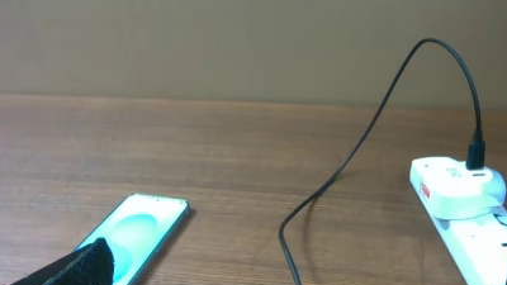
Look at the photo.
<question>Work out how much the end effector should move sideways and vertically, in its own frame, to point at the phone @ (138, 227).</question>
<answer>Move the gripper 15.8 centimetres left and 17.9 centimetres down.</answer>
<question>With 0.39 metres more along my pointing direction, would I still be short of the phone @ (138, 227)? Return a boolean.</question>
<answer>false</answer>
